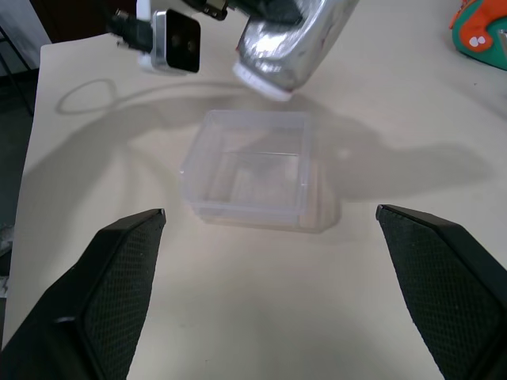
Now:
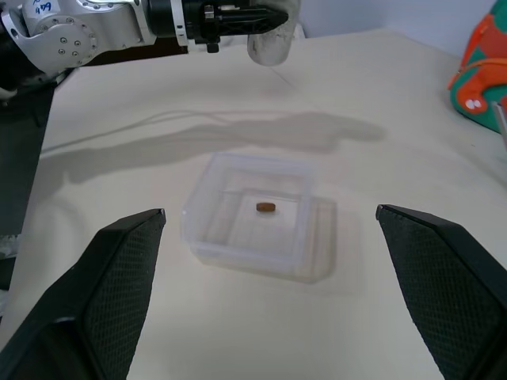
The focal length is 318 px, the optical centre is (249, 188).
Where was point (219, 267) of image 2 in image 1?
[223, 224]
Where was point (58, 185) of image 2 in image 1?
[51, 157]
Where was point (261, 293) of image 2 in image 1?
[267, 246]
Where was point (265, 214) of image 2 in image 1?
[266, 169]
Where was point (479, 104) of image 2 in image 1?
[484, 41]
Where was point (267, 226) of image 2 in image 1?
[268, 181]
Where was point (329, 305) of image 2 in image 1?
[335, 252]
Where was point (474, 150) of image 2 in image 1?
[479, 90]
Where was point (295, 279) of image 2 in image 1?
[300, 231]
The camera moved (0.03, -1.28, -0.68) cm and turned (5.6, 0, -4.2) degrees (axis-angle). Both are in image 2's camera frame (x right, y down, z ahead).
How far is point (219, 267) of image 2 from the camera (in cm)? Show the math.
In image 1: (223, 224)
Lens distortion: small
With the camera's turn undone = (223, 224) rotated by (-5.6, 0, 4.2) degrees = (219, 254)
Shift in y = 254 - 267 = -13 px
Pixels from centre = 254 - 188 = 66 px
Depth = (focal length * move down - pixels from centre * move ahead) / shift = (318 * (-1.28) - 66 * (-0.68)) / (-13) = (-407.04 - (-44.88)) / (-13) = -362.16 / (-13) = 27.9 cm
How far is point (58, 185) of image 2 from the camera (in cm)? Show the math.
In image 1: (51, 157)
Lens distortion: small
With the camera's turn undone = (51, 157) rotated by (-5.6, 0, 4.2) degrees = (54, 174)
Shift in y = 174 - 185 = -11 px
Pixels from centre = 174 - 188 = -14 px
Depth = (focal length * move down - pixels from centre * move ahead) / shift = (318 * (-1.28) - (-14) * (-0.68)) / (-11) = (-407.04 - 9.52) / (-11) = -416.56 / (-11) = 37.9 cm
